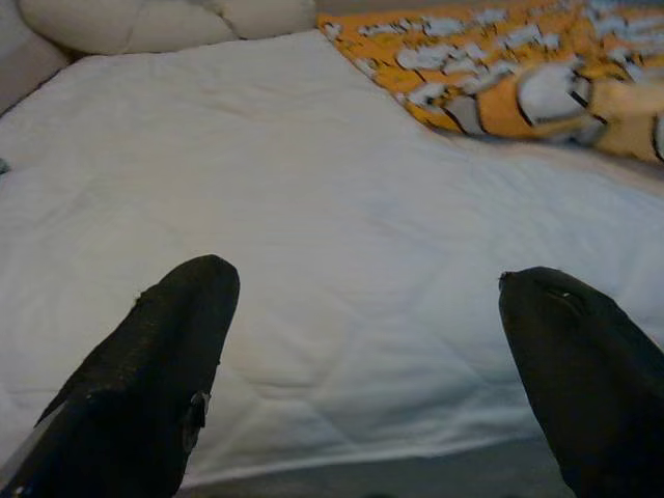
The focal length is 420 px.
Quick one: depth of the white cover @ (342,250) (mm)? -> Around 424 mm
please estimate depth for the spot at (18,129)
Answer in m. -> Around 0.739 m
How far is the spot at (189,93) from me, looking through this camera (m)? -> Around 0.834 m
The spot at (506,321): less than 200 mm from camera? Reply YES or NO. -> YES
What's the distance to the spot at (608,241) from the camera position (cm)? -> Around 41.2 cm
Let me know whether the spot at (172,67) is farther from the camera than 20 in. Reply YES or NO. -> YES
